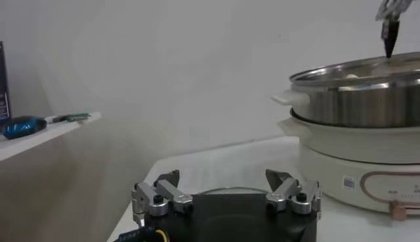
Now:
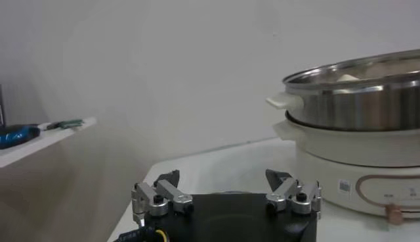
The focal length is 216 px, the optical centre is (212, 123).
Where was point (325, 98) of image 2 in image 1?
[330, 95]
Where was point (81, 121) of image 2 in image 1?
[86, 114]
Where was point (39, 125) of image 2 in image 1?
[45, 118]
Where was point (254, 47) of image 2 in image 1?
[259, 46]
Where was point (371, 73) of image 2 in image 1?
[376, 73]
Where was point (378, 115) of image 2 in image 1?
[383, 112]
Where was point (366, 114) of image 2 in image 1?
[372, 111]
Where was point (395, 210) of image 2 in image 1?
[399, 206]
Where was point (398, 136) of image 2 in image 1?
[403, 133]
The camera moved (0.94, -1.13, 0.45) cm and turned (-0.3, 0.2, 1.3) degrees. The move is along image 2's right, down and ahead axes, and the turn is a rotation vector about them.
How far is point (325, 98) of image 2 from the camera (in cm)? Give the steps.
In image 1: (330, 95)
Lens distortion: small
With the camera's turn undone = (330, 95) rotated by (0.3, -0.2, -1.3) degrees = (328, 91)
Disparity in y = 91 - 98 = -7 px, too small to triangulate
Depth by eye ~ 31.9 cm
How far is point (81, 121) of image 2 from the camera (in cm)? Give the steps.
In image 1: (86, 114)
Lens distortion: small
With the camera's turn undone = (86, 114) rotated by (0.3, -0.2, -1.3) degrees = (85, 116)
Disparity in y = 116 - 121 = -5 px, too small to triangulate
Depth by eye ~ 54.4 cm
